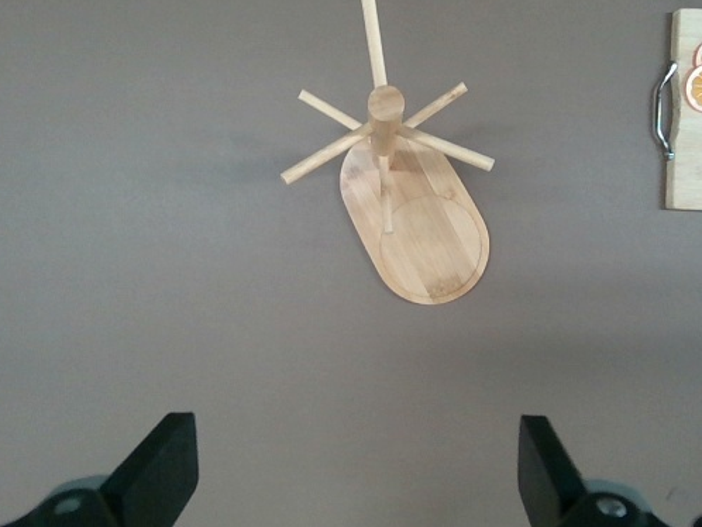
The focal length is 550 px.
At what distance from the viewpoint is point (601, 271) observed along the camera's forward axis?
0.641 metres

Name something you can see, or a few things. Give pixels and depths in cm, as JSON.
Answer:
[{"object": "rack", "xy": [410, 185], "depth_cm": 63.6}]

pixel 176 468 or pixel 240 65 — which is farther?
pixel 240 65

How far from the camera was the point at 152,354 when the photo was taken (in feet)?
2.201

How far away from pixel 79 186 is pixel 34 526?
62.8cm

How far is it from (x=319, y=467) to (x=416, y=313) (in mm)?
219

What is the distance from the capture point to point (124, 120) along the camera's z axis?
65.6 centimetres

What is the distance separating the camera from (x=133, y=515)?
0.123 metres

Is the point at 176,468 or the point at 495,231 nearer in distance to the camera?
the point at 176,468

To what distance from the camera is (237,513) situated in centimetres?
67.9

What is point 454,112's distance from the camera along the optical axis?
639mm

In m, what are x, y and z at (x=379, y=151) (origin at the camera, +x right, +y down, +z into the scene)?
(0.027, -0.102, 0.494)

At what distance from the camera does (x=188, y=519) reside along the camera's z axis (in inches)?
26.85

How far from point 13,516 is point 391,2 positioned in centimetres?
75.9

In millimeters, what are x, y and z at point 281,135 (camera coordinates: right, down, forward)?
(-82, -151, 650)

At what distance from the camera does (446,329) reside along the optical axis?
0.654m

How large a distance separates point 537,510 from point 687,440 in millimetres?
656

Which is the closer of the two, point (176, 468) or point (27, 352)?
point (176, 468)
